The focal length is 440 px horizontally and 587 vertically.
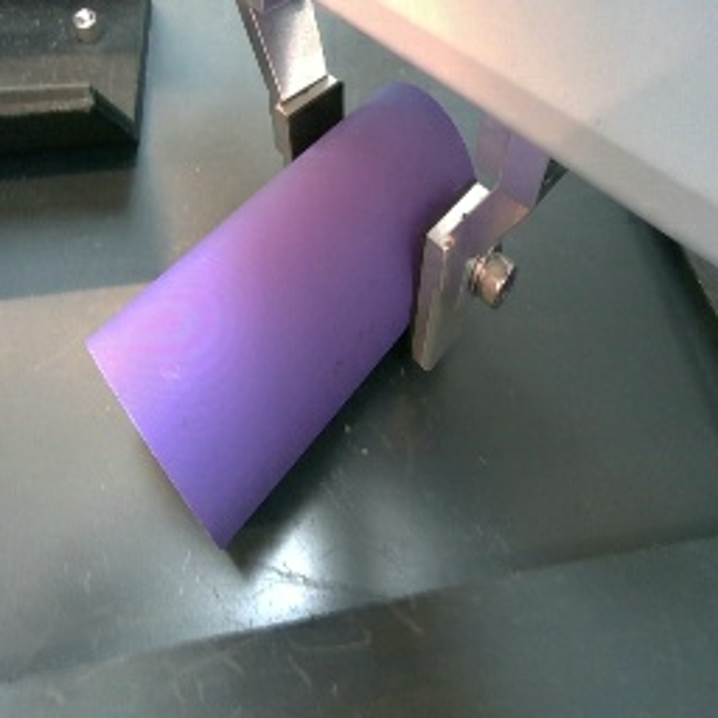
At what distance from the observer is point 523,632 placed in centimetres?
10.1

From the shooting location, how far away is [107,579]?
0.12 metres

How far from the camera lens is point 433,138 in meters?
0.13

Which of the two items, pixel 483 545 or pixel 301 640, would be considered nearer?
pixel 301 640

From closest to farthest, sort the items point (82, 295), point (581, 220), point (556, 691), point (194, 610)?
1. point (556, 691)
2. point (194, 610)
3. point (82, 295)
4. point (581, 220)

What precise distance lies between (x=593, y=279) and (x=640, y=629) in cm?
9.9

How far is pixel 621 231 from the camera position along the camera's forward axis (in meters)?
0.17

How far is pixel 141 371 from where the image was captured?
9.9 cm

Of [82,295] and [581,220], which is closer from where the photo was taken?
[82,295]

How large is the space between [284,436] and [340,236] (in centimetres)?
4.2

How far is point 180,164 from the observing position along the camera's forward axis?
0.18 m

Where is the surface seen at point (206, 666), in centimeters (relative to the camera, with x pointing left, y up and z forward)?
(3.3, -5.3, 9.9)

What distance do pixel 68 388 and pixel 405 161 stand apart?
4.63 inches

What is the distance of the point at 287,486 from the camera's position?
0.13m

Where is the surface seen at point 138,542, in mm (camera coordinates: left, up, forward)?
(60, -39, 123)

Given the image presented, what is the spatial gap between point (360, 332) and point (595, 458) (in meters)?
0.08

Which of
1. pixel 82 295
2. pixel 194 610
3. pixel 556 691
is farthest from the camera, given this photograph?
pixel 82 295

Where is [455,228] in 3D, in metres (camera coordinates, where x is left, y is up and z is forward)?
(-0.026, 0.025, 0.109)

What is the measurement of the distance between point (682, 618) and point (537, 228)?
111 millimetres

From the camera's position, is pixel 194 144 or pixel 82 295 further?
pixel 194 144

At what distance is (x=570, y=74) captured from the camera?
0.06 meters

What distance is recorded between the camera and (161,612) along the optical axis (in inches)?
4.60

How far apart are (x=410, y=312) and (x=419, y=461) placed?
1.37 inches
